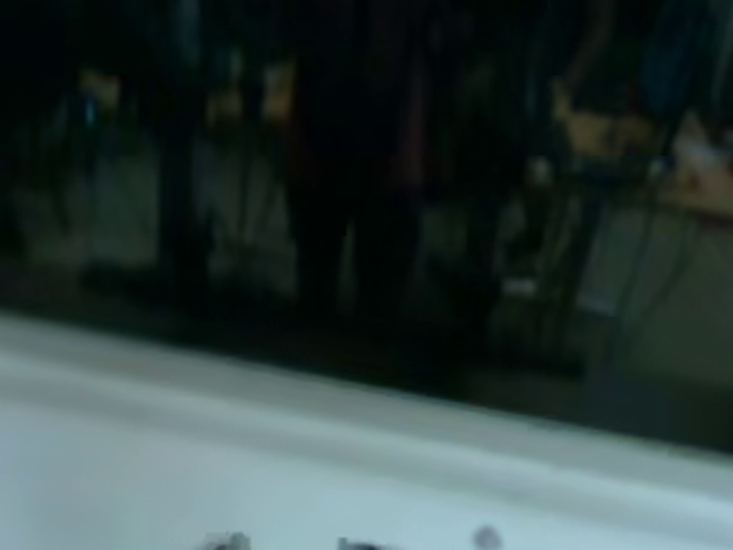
Under 20 centimetres from the camera, the point at <86, 305>? True or false?
False
distance camera the point at <558, 506>
I need it in cm. Round it.
51
Distance of the point at <465, 209> from the lens, in cm? Round it.
50
How much distance separates the camera from the point at <711, 327>, in cm? Round it.
51
In this picture, how far from the camera is the point at <561, 501>, in cm? Round it.
51
distance from camera to the point at <372, 408>, in cm? Round it.
53
What depth does the camera see the point at <578, 164> at, in cm? Round it.
48
